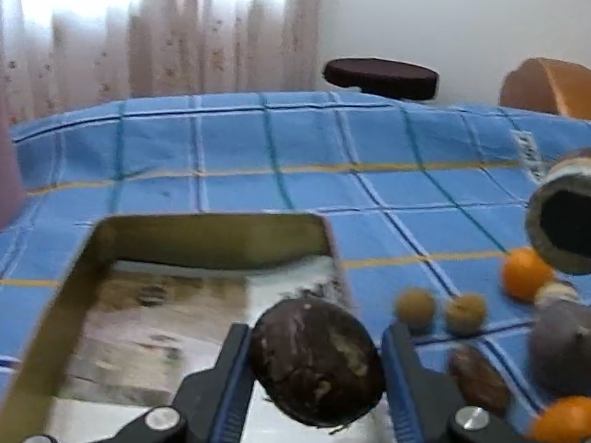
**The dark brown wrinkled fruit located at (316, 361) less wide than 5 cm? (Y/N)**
Y

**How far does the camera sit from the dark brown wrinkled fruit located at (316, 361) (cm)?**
10

